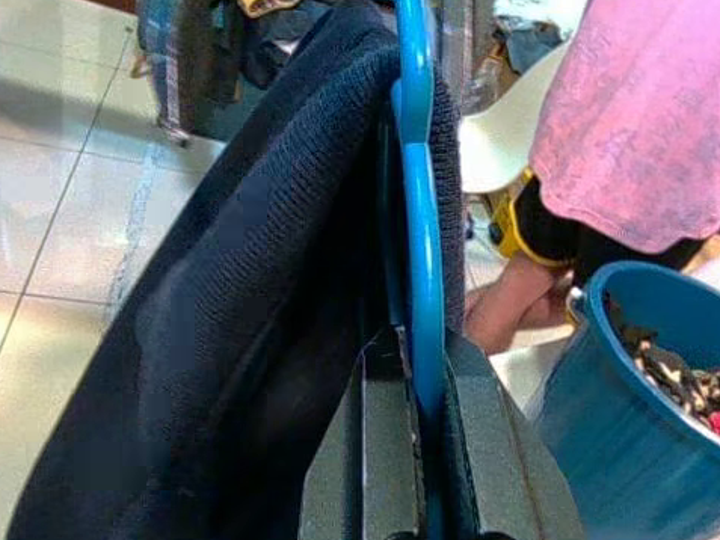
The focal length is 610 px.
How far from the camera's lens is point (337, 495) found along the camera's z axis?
71mm

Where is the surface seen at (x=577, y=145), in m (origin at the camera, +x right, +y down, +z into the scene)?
(0.289, -0.166, 0.805)

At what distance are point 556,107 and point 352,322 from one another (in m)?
0.787

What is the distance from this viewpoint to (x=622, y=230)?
0.797 metres

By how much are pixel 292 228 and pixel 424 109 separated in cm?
3.5

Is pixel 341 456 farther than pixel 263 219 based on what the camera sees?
No

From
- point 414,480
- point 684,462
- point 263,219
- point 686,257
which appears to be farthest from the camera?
point 686,257

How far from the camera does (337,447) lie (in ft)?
0.251

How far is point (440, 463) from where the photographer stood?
82 millimetres

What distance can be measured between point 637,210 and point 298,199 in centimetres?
77.0

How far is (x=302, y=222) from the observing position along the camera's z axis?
0.360ft

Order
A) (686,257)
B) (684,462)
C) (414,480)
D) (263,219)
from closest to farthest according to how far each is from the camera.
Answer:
(414,480)
(263,219)
(684,462)
(686,257)

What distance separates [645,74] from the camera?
72.5 centimetres

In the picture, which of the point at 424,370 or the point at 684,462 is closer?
the point at 424,370

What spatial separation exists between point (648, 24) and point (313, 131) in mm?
750

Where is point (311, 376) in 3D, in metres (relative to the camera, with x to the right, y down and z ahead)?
(-0.010, 0.022, 0.128)

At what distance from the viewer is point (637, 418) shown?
54.6 centimetres

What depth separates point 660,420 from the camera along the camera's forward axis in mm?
526

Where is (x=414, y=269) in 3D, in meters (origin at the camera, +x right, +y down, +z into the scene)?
(0.008, 0.000, 0.085)

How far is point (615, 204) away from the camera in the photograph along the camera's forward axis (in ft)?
2.603

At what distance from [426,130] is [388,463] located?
47 millimetres

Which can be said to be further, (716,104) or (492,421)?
(716,104)
